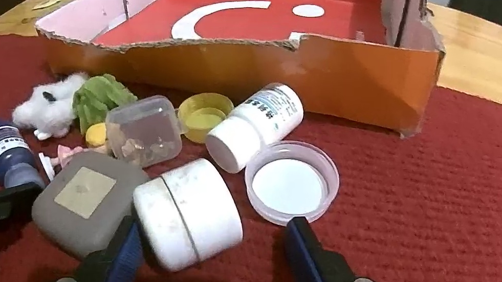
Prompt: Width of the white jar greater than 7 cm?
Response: No.

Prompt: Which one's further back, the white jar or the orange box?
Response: The orange box.

